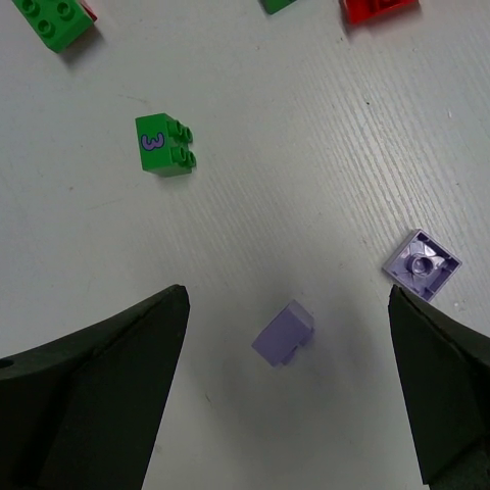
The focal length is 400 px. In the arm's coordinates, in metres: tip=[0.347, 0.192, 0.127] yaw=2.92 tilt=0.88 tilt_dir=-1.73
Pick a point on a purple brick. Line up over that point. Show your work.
Purple brick: at (421, 265)
Where the gripper would land: (308, 275)
Offset right in the image ≈ 0.067 m
Offset up in the image ≈ 0.008 m
Image right, in the arm's axes = (cos(yaw), sin(yaw)) = (cos(2.92), sin(2.92)) = (-0.976, 0.220)
Image up, in the arm's axes = (-sin(yaw), cos(yaw)) = (-0.220, -0.976)
Move = offset right × image right + offset up × image up = 0.067 × (-0.976, 0.220) + 0.008 × (-0.220, -0.976) = (-0.067, 0.007) m
Target = tip + move = (0.347, 0.192) + (-0.067, 0.007) = (0.280, 0.199) m
Distance to move = √((-0.067)² + 0.007²) = 0.067 m
Lined up before moving (within 0.02 m)? 0.067 ≥ 0.02, so no
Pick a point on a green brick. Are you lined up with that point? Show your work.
Green brick: at (164, 138)
Where the gripper would land: (308, 275)
Offset right in the image ≈ -0.083 m
Offset up in the image ≈ 0.082 m
Image right, in the arm's axes = (cos(yaw), sin(yaw)) = (cos(2.92), sin(2.92)) = (-0.976, 0.220)
Image up, in the arm's axes = (-sin(yaw), cos(yaw)) = (-0.220, -0.976)
Move = offset right × image right + offset up × image up = -0.083 × (-0.976, 0.220) + 0.082 × (-0.220, -0.976) = (0.063, -0.098) m
Target = tip + move = (0.347, 0.192) + (0.063, -0.098) = (0.410, 0.094) m
Distance to move = √(0.063² + (-0.098)²) = 0.117 m
Lined up (within 0.02 m)? 0.117 ≥ 0.02, so no
